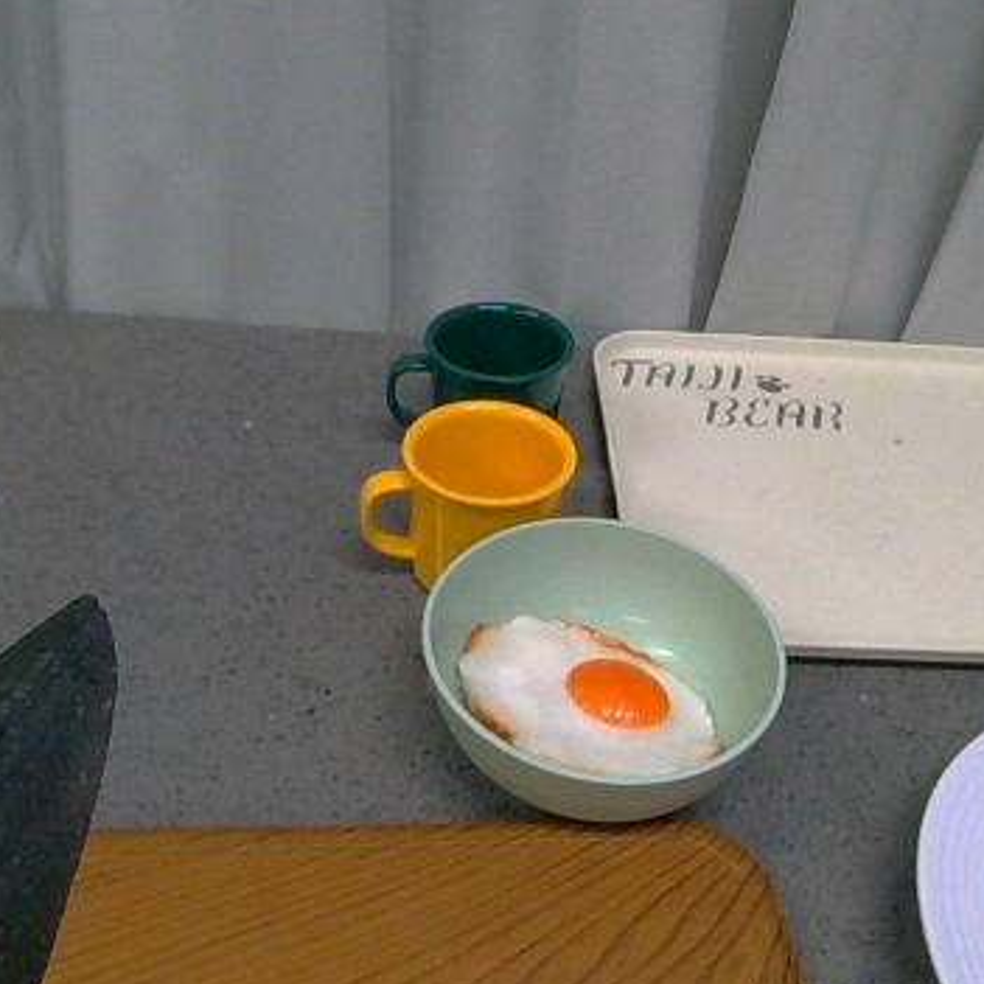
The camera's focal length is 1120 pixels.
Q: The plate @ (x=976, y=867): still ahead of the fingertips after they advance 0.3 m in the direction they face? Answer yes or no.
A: no
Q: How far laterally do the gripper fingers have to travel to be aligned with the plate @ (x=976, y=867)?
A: 0.159 m right
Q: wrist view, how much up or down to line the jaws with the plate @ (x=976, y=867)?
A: 0.244 m down
